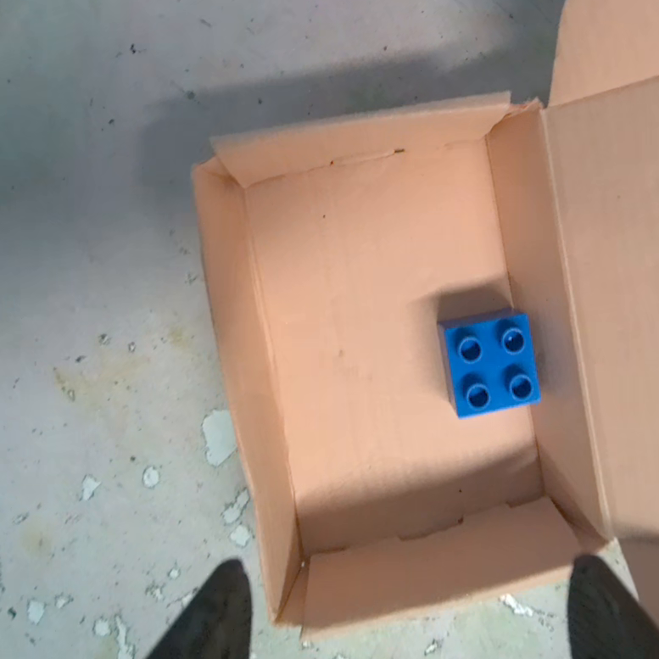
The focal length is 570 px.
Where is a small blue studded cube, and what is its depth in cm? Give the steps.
Position in the image: (488, 364)
Edges: (448, 371), (535, 356)
Span in the image = sqrt((535 - 448)^2 + (371 - 356)^2) = 88 px
Real span ≈ 3.3 cm
Depth = focal length * real span / span in the image = 570 * 3.3 / 88 = 21.4 cm
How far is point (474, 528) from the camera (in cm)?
22.2
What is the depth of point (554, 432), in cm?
21.8
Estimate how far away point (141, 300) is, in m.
0.223
